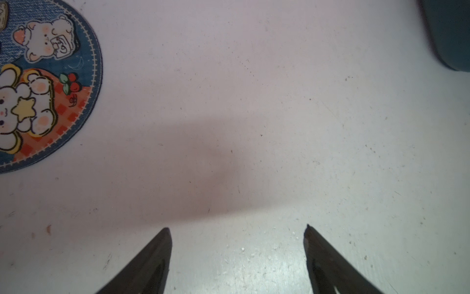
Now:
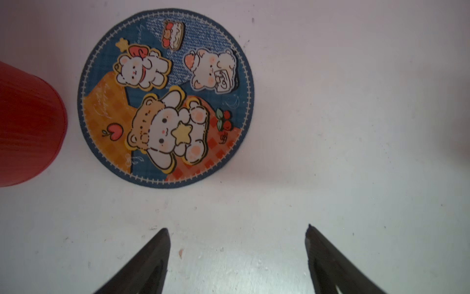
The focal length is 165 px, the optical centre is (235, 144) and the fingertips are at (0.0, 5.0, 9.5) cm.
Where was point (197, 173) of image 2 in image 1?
[49, 142]
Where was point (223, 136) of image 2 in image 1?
[72, 99]
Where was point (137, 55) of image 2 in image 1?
out of view
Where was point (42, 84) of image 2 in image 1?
out of view
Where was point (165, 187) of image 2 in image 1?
[16, 167]
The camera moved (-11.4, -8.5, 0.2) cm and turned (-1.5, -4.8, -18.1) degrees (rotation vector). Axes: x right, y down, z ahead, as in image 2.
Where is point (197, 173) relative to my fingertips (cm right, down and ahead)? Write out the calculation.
Same point in image 1: (49, 142)
Lens distortion: small
Without the rotation = (49, 142) rotated by (1.5, 4.8, 18.1) degrees = (86, 87)
Parallax in x = 86 − 197 = -111 px
Pixels from centre = 86 − 235 = -149 px
Depth = (focal length × move right − pixels from centre × move ahead) / parallax = (165 × (-11.4) − (-149) × 0.2) / (-111) = (-1881 − (-29.8)) / (-111) = -1851.2 / (-111) = 16.7 cm
Right of the camera ≈ -3.9 cm
Down from the camera ≈ 2.7 cm
Offset = (right, down, depth) − fingertips = (-3.9, 2.7, 16.7) − (0.0, 5.0, 9.5) = (-3.9, -2.3, 7.2) cm
Between the fingers? no
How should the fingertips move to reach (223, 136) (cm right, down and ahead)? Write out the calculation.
Same point in image 1: (72, 99)
Lens distortion: small
Without the rotation = (72, 99) rotated by (1.5, 4.8, 18.1) degrees = (116, 54)
Parallax in x = 116 − 223 = -107 px
Pixels from centre = 116 − 235 = -119 px
Depth = (focal length × move right − pixels from centre × move ahead) / parallax = (165 × (-11.4) − (-119) × 0.2) / (-107) = (-1881 − (-23.8)) / (-107) = -1857.2 / (-107) = 17.4 cm
Right of the camera = (x − centre x) × depth / focal length = (223 − 235) × 17.4 / 165 = -1.3 cm
Down from the camera = (y − centre y) × depth / focal length = (136 − 144) × 17.4 / 165 = -0.8 cm
Offset = (right, down, depth) − fingertips = (-1.3, -0.8, 17.4) − (0.0, 5.0, 9.5) = (-1.3, -5.8, 7.9) cm
Between the fingers? no
